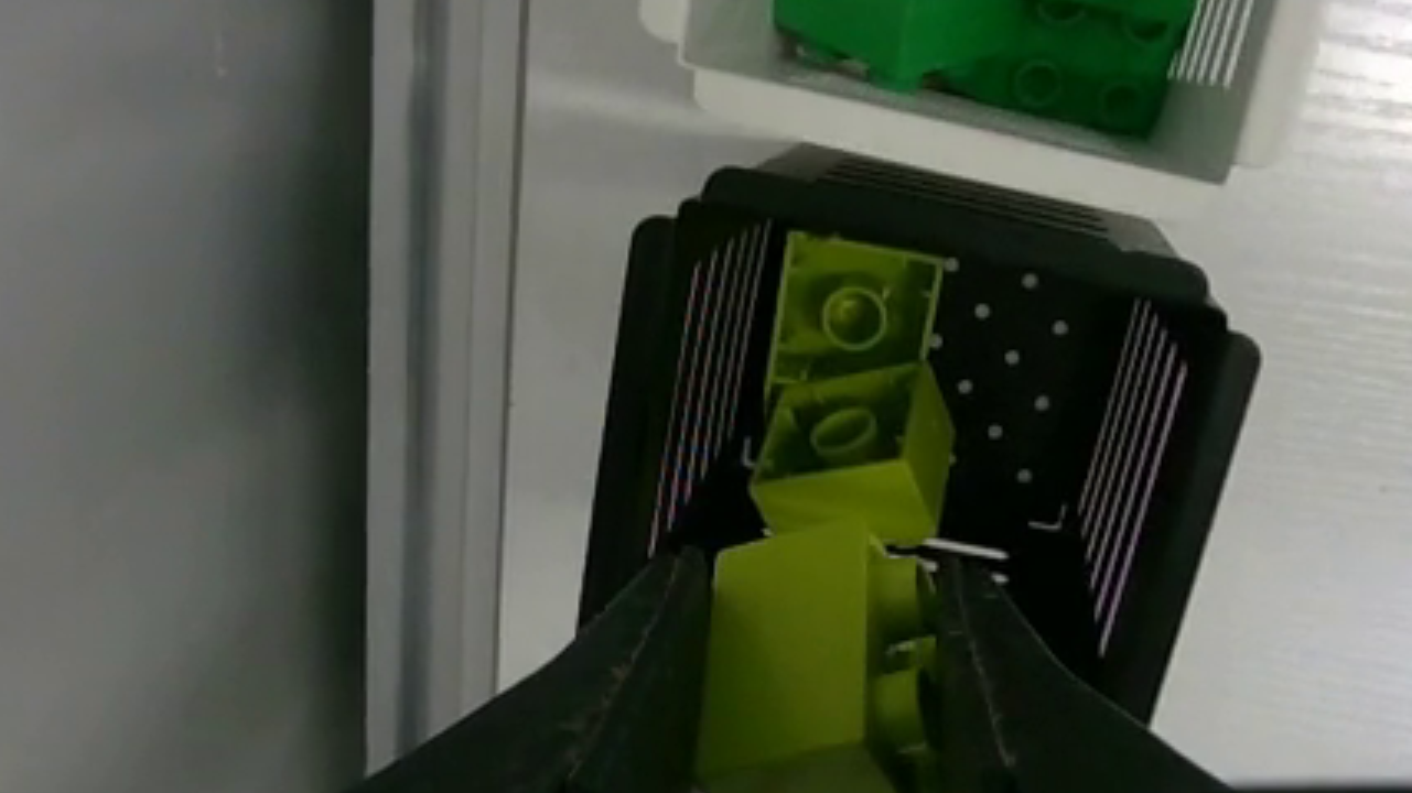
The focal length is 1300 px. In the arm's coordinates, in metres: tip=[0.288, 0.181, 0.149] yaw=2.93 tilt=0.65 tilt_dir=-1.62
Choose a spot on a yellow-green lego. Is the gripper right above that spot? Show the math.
Yellow-green lego: pixel (815, 616)
Spot straight below the gripper: (823, 588)
Error right in the picture ≈ 0.001 m
Error up in the picture ≈ 0.000 m
Picture right, in the arm's axes = (cos(yaw), sin(yaw)) = (cos(2.93), sin(2.93)) = (-0.978, 0.210)
Picture up, in the arm's axes = (-sin(yaw), cos(yaw)) = (-0.210, -0.978)
Move = error right · picture right + error up · picture up = 0.001 · (-0.978, 0.210) + 0.000 · (-0.210, -0.978) = (-0.001, 0.000) m
New position = tip + move = (0.288, 0.181) + (-0.001, 0.000) = (0.287, 0.181) m
Distance to move = √((-0.001)² + 0.000²) = 0.001 m
Lined up (within 0.02 m)? 0.001 < 0.02, so yes
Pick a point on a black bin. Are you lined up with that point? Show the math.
Black bin: pixel (1092, 375)
Spot straight below the gripper: (823, 588)
Error right in the picture ≈ 0.037 m
Error up in the picture ≈ -0.001 m
Picture right, in the arm's axes = (cos(yaw), sin(yaw)) = (cos(2.93), sin(2.93)) = (-0.978, 0.210)
Picture up, in the arm's axes = (-sin(yaw), cos(yaw)) = (-0.210, -0.978)
Move = error right · picture right + error up · picture up = 0.037 · (-0.978, 0.210) + (-0.001) · (-0.210, -0.978) = (-0.036, 0.009) m
New position = tip + move = (0.288, 0.181) + (-0.036, 0.009) = (0.252, 0.190) m
Distance to move = √((-0.036)² + 0.009²) = 0.037 m
Lined up (within 0.02 m)? 0.037 ≥ 0.02, so no
